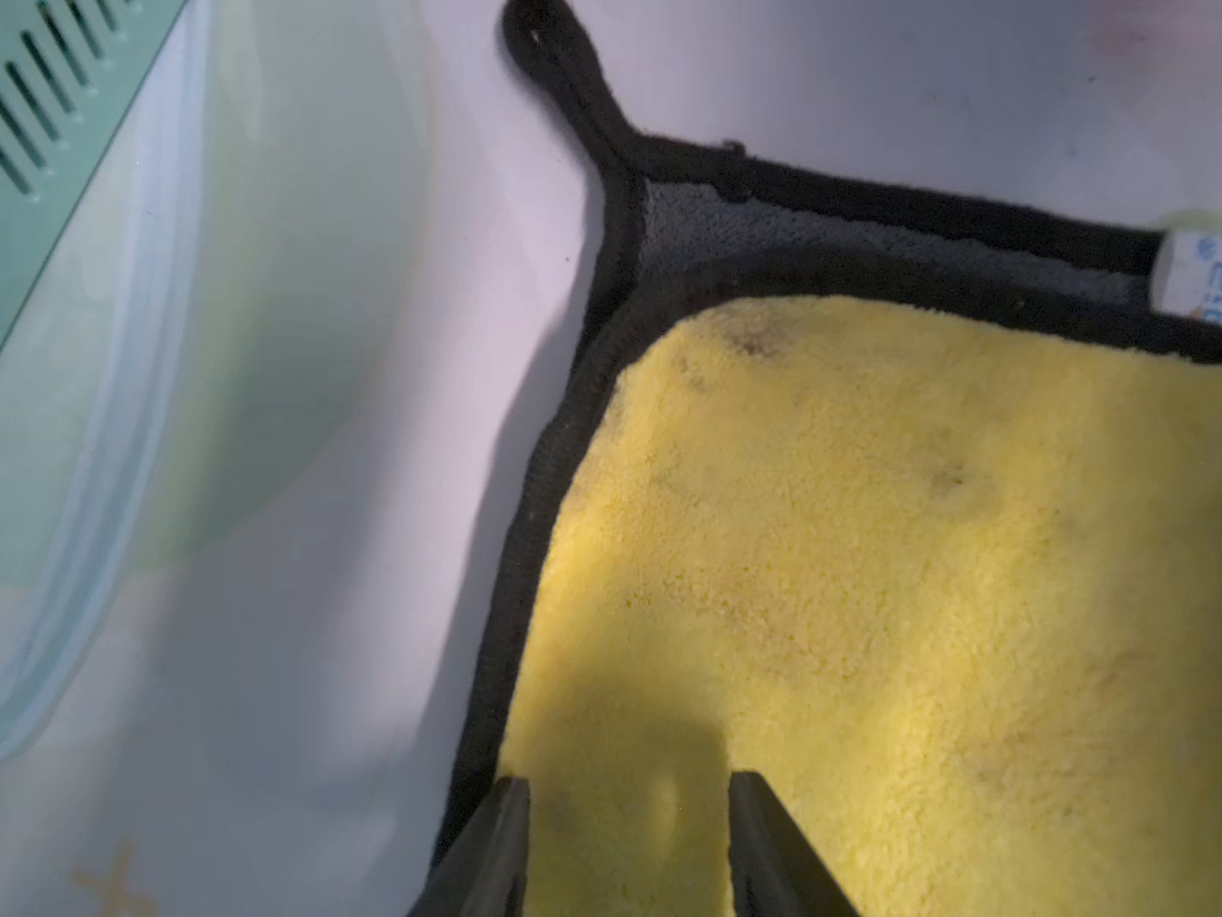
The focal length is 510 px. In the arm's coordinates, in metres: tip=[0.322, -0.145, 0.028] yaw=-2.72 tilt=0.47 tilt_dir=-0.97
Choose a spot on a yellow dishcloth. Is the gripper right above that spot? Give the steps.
Yellow dishcloth: at (958, 571)
Going straight down, the gripper lands at: (636, 746)
Error right in the image ~ 0.062 m
Error up in the image ~ 0.034 m
Image right, in the arm's axes = (cos(yaw), sin(yaw)) = (cos(-2.72), sin(-2.72)) = (-0.912, -0.409)
Image up, in the arm's axes = (-sin(yaw), cos(yaw)) = (0.409, -0.912)
Move = error right * image right + error up * image up = 0.062 * (-0.912, -0.409) + 0.034 * (0.409, -0.912) = (-0.043, -0.056) m
Target = tip + move = (0.322, -0.145) + (-0.043, -0.056) = (0.279, -0.201) m
Distance to move = sqrt((-0.043)**2 + (-0.056)**2) = 0.071 m
Lined up (within 0.02 m)? 0.071 >= 0.02, so no
